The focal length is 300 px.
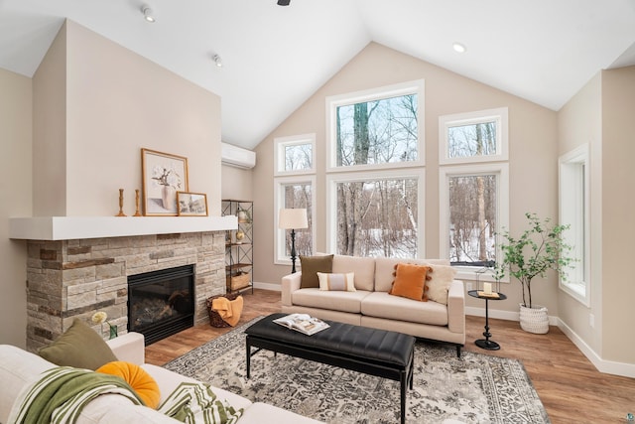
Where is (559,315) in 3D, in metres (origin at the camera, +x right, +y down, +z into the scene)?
(3.03, 1.29, 3.80)

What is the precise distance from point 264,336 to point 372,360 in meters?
0.90

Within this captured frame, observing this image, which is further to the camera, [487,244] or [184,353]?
[487,244]

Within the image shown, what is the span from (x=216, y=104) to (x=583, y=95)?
14.4ft

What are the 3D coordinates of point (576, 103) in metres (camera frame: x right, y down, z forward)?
(2.80, -1.17, 3.27)

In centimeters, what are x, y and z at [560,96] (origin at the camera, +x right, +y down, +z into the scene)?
(279, -132, 348)

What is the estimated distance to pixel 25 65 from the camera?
113 inches

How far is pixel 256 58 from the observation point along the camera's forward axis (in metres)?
4.02

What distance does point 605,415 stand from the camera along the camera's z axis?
2125 millimetres

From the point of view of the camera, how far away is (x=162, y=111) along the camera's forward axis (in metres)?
3.61

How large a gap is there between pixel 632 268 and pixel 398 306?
6.68 feet

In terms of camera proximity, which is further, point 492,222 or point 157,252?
point 492,222

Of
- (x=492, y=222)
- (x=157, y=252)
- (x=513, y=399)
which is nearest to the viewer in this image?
(x=513, y=399)

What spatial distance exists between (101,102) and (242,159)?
8.04 ft

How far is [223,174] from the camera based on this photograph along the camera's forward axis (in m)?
5.19

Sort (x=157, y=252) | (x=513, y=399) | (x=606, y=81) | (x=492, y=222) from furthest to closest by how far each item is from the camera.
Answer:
(x=492, y=222)
(x=157, y=252)
(x=606, y=81)
(x=513, y=399)

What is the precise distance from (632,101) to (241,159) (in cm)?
485

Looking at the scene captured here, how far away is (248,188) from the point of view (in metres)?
5.72

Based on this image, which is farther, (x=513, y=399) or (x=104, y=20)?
(x=104, y=20)

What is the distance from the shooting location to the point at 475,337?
3488mm

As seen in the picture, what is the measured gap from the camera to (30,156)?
2.96 metres

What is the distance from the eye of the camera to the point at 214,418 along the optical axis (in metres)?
1.34

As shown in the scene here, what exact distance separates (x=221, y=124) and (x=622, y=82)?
15.6ft
